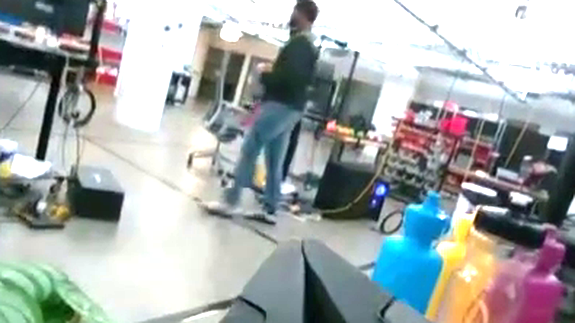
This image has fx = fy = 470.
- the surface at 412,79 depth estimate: 5.8 m.
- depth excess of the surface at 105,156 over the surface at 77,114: 1.7 m.
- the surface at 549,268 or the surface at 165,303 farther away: The surface at 165,303.
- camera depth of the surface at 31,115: 4.4 m.
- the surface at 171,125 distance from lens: 6.3 m.
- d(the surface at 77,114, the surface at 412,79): 3.9 m.
